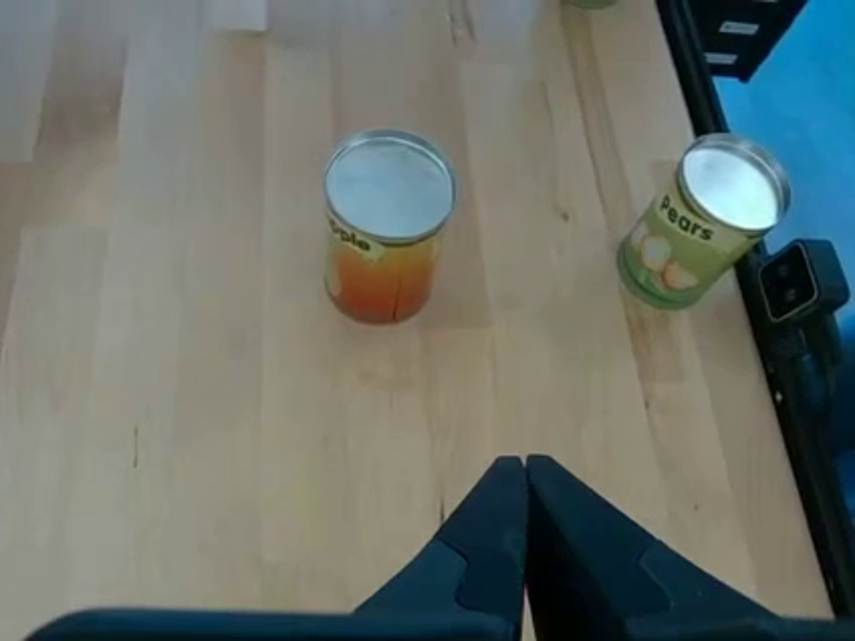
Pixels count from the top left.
> Fingertips to the orange can at column 388, row 224, what's the distance?
235 millimeters
